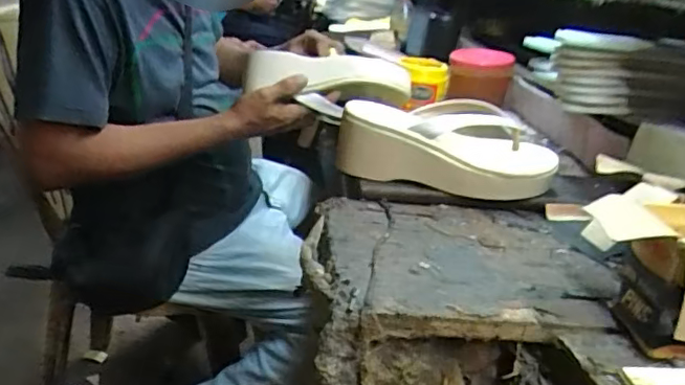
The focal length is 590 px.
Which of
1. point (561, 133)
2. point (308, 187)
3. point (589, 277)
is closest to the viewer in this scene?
point (589, 277)

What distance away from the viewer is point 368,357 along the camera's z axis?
0.452m

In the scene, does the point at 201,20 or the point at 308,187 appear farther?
the point at 308,187

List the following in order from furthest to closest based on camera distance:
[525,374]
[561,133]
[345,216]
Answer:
[561,133]
[345,216]
[525,374]

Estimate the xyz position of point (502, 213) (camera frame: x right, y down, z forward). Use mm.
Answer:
(182, 24, 674)

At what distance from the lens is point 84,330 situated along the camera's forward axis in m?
1.419

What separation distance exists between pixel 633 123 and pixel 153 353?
117.3 cm

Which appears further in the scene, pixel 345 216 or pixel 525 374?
pixel 345 216

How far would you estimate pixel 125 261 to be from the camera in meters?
0.946

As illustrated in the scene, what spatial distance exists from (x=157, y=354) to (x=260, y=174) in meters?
0.577

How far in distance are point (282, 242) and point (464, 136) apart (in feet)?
1.568

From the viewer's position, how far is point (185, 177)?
952 millimetres

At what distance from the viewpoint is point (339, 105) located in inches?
34.77

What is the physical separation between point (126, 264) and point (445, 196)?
1.796 feet

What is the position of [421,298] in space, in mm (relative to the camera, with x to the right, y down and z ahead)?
(64, 86, 478)

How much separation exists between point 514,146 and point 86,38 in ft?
1.850

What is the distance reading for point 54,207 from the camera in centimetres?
91.4

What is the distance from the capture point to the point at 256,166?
1193 mm

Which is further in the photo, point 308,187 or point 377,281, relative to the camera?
point 308,187

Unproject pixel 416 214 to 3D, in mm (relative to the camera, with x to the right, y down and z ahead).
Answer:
(82, 25, 656)

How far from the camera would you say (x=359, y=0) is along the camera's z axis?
2076 millimetres

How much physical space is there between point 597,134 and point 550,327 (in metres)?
0.471

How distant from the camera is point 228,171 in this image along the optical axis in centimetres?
98.7
